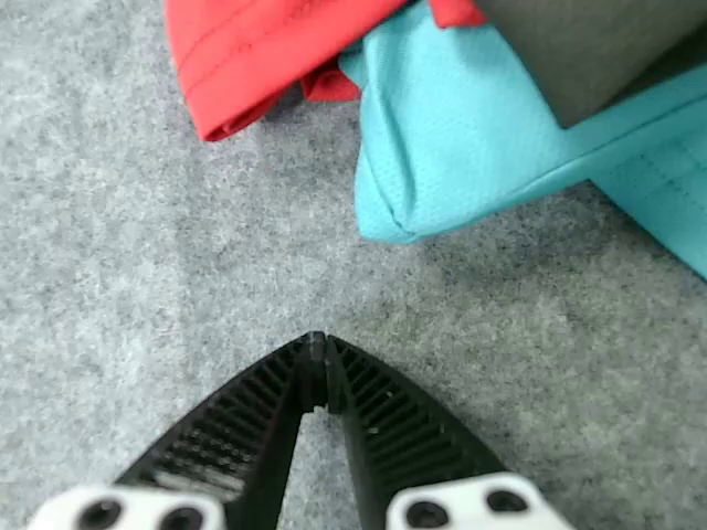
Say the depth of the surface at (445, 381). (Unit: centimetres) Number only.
12.7
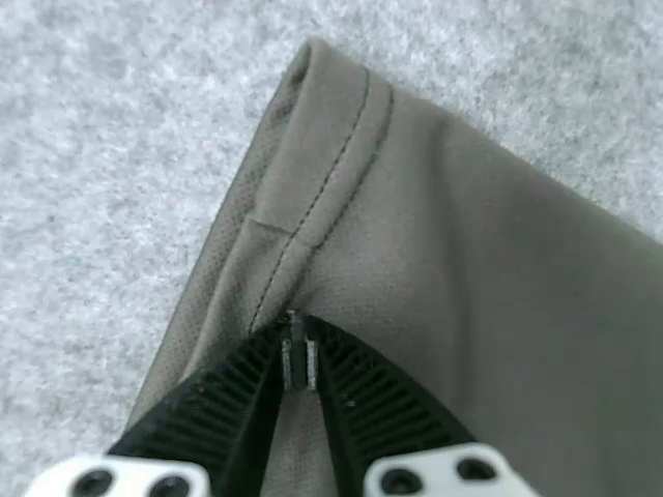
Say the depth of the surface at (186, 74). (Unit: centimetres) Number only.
10.7
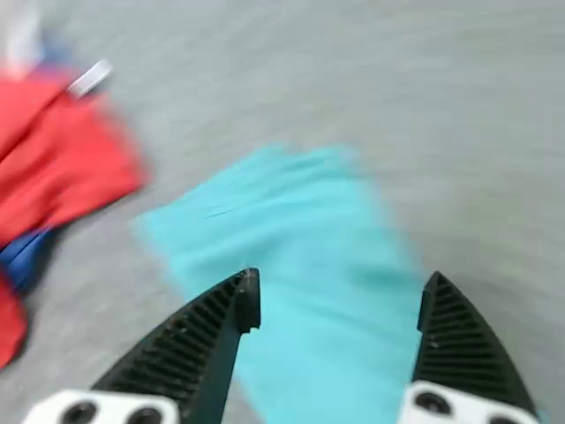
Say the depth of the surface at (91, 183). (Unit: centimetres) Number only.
25.9
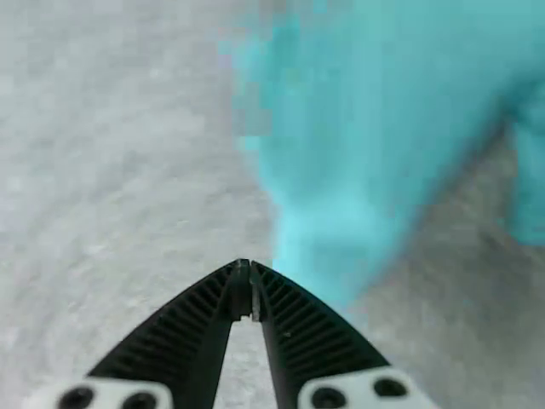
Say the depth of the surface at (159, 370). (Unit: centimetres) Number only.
8.1
